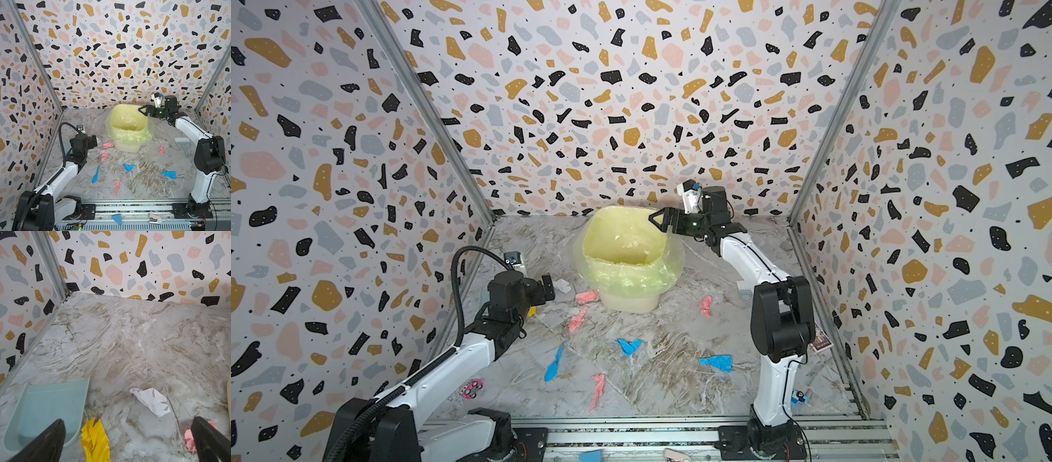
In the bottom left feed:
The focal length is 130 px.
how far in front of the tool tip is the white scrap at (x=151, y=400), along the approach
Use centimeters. 11.8 cm ahead.
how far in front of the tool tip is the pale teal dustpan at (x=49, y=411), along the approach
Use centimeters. 11.3 cm ahead.
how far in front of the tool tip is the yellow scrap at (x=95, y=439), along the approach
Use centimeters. 7.1 cm ahead.
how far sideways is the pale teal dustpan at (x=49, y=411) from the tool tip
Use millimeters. About 145 mm left, I think.
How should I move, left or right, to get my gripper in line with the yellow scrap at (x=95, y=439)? The answer is left.
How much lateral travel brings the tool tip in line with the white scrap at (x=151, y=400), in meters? Probably 0.047 m right.
